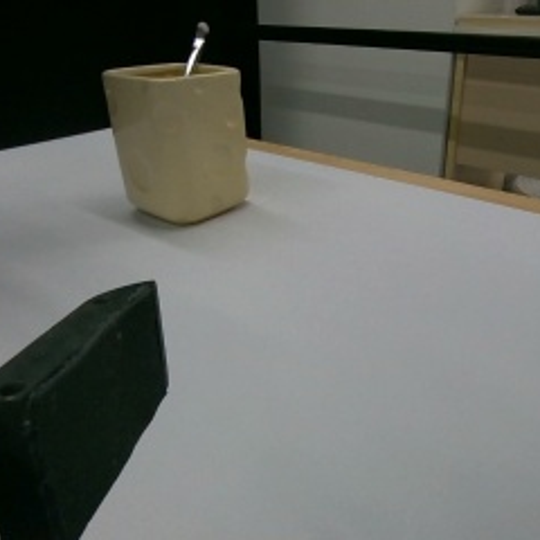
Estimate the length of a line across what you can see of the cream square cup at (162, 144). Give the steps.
Physical size ~ 9.6 cm
Opposite edges: (117, 149), (243, 136)
Apparent size = sqrt((243 - 117)**2 + (149 - 136)**2) = 127 px
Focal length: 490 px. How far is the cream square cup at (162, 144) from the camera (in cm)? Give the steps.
Distance = focal length * physical size / apparent size = 490 * 9.6 / 127 = 37.0 cm
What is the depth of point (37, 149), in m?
0.573
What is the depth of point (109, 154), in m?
0.560
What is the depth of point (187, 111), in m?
0.341
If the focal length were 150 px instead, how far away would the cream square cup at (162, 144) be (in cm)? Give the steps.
Distance = focal length * physical size / apparent size = 150 * 9.6 / 127 = 11.3 cm
